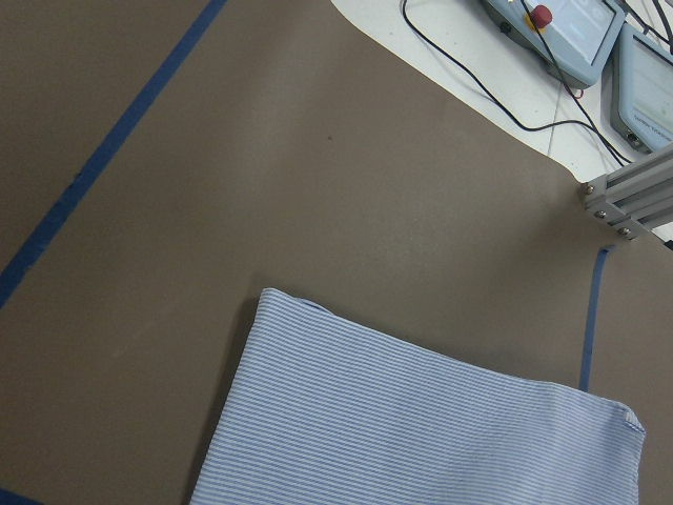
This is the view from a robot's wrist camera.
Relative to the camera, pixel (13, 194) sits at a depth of 10.5 inches.
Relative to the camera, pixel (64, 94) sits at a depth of 11.6 inches.
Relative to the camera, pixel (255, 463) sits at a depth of 10.7 inches.
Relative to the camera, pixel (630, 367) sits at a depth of 16.9 inches.
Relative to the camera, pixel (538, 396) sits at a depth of 14.5 inches.
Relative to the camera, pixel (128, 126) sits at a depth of 12.0 inches.
